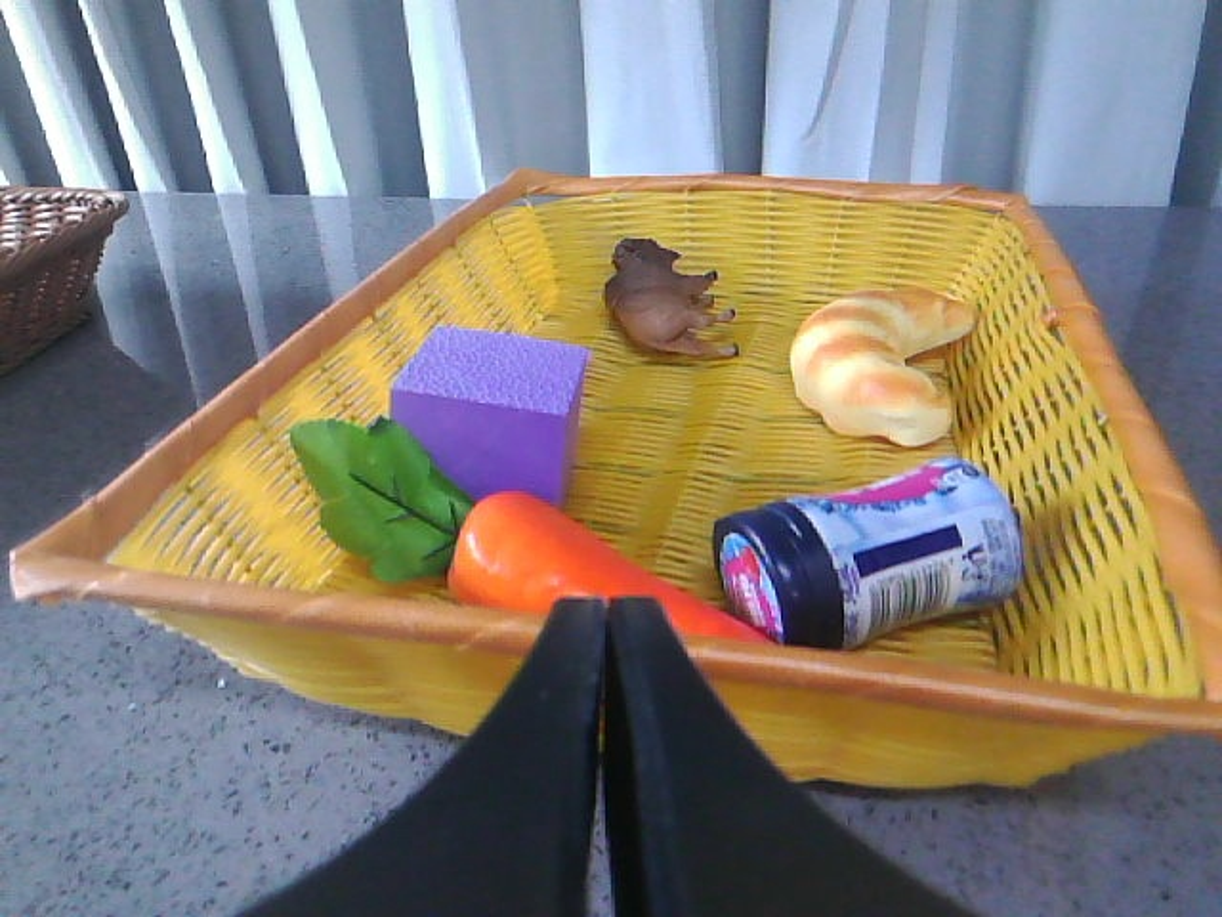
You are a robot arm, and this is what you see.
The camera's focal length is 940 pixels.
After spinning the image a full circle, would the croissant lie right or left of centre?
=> Right
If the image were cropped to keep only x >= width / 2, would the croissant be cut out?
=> No
